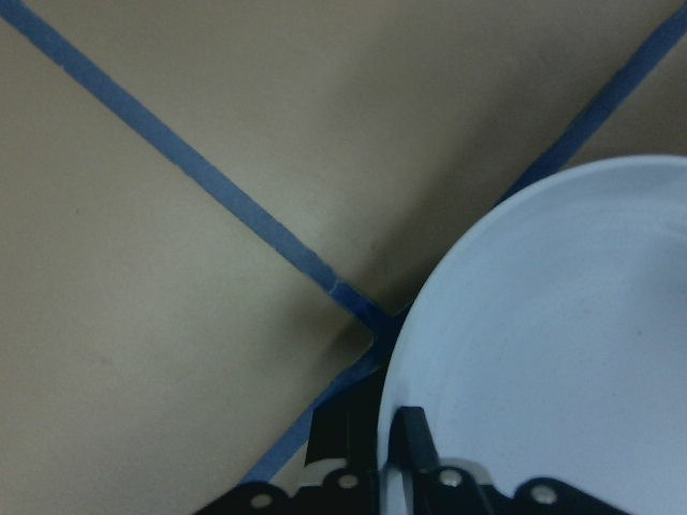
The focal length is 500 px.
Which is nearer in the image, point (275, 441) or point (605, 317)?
point (605, 317)

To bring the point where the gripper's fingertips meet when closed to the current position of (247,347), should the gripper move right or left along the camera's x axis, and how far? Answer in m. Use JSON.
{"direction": "left", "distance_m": 0.054}

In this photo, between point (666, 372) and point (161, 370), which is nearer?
point (666, 372)

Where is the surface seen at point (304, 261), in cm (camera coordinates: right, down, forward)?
(-1.7, 0.1, 20.2)

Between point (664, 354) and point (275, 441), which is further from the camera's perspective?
point (275, 441)

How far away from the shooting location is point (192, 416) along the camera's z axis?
0.21 m

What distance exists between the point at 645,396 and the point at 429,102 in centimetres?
13.8

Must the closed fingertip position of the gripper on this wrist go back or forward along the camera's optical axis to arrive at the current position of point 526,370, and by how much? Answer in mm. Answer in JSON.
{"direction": "forward", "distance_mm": 25}

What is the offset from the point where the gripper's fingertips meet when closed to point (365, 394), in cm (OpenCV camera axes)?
(-0.4, -0.1, 4.7)

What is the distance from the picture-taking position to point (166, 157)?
0.640ft

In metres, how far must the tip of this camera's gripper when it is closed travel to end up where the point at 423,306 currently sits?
0.04

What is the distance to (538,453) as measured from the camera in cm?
18.7

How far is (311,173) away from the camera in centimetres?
19.6

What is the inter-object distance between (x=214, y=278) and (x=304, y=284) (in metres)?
0.04

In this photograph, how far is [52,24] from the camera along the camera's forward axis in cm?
18.7

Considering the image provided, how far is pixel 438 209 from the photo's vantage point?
199 millimetres

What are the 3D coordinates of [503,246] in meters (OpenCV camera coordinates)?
(0.053, -0.005, 0.168)

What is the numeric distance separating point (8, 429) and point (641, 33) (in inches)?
11.98

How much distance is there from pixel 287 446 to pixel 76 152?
0.15 metres

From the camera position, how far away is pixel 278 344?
208mm

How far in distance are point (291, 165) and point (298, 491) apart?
12.2cm

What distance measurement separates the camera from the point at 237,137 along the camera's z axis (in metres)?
0.19

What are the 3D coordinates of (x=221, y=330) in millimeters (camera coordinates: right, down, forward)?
(-52, 30, 207)

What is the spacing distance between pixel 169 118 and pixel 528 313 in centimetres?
15.5

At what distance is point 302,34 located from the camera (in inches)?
7.39
